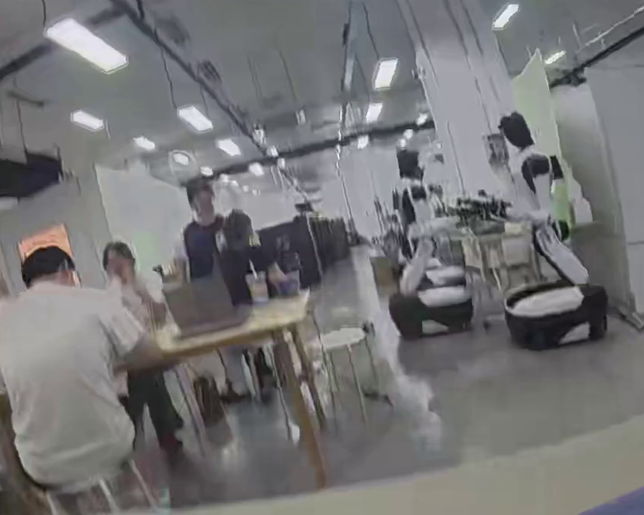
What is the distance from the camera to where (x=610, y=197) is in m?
2.701

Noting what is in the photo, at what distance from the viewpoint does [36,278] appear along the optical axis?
1324 millimetres

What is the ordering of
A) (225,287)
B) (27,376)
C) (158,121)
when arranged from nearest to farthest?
(27,376) < (225,287) < (158,121)

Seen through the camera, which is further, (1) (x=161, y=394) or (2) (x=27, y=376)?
(1) (x=161, y=394)

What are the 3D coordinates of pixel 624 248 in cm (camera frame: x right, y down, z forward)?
(210.9, -16.1, 262.4)

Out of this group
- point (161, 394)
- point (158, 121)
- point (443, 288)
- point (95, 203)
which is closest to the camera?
point (161, 394)

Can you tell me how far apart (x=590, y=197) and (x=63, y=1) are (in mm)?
5428

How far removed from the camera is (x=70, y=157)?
6.614m

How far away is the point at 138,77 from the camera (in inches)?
253.74

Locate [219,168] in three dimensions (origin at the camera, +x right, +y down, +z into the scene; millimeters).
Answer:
(-1888, -1735, 8090)

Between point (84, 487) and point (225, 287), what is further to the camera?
point (225, 287)

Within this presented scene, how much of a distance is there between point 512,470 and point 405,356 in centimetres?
243.1

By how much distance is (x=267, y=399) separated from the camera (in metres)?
2.936

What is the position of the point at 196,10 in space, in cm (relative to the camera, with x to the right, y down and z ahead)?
(-175.3, -388.6, 593.6)

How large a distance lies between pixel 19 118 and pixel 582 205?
7.709 metres

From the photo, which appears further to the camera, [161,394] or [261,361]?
[261,361]

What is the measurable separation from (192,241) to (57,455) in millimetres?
2131

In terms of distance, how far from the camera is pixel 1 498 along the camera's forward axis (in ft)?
4.238

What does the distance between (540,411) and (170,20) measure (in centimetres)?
692.6

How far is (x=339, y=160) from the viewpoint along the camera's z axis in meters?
7.766

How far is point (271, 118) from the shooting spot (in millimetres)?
7937

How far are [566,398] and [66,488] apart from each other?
227.9cm

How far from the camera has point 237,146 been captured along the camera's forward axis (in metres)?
8.021
